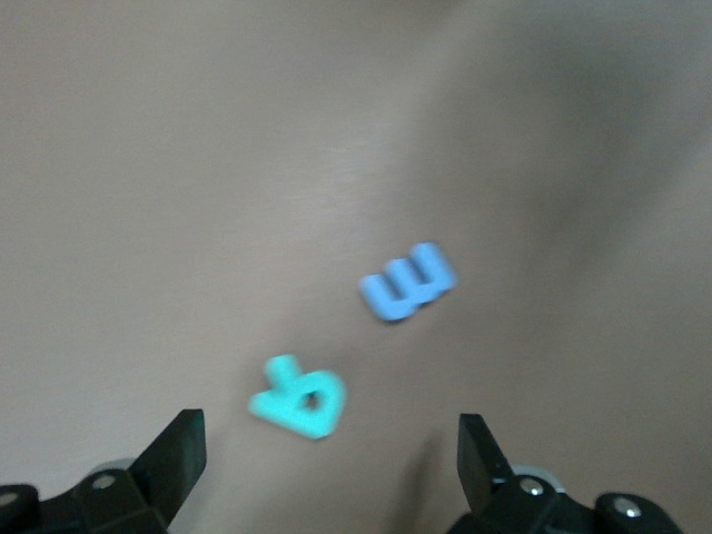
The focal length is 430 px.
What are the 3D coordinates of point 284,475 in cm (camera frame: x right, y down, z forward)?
(-3.2, 8.6, 18.2)

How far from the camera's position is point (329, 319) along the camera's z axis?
0.19m

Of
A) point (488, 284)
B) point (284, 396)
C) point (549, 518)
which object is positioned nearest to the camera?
point (549, 518)

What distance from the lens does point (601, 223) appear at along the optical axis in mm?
210

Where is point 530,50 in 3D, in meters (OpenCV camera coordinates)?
(0.088, -0.115, 0.222)

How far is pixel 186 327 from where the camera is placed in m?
0.19

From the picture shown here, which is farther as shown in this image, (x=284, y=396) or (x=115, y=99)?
(x=115, y=99)

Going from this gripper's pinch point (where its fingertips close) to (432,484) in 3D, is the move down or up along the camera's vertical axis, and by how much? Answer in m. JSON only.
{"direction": "down", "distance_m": 0.029}

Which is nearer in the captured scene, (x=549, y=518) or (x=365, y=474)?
(x=549, y=518)

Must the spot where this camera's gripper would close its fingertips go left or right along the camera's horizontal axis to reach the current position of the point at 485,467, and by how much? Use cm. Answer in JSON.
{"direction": "right", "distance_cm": 4.5}

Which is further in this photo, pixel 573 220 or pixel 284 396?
pixel 573 220

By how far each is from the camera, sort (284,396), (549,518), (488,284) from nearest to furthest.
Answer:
(549,518) < (284,396) < (488,284)

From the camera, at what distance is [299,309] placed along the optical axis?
0.634ft

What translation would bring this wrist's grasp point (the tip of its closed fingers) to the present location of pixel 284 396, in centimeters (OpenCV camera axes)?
(-2.1, -1.0, 1.6)

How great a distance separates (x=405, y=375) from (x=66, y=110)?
0.20m

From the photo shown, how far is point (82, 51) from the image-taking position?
20.5 cm

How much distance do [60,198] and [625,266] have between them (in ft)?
0.87

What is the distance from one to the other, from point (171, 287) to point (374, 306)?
9.0 centimetres

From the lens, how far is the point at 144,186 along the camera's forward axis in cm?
19.7

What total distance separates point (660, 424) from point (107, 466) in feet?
0.80

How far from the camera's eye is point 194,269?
192 mm

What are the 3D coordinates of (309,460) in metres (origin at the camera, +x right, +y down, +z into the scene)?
(-0.021, 0.080, 0.183)

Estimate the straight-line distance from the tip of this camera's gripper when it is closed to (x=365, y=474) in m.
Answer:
0.03

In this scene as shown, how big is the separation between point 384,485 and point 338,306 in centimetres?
7.9

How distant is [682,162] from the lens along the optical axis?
21.8 cm

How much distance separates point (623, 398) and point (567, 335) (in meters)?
0.04

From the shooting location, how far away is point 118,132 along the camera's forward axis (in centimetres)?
20.0
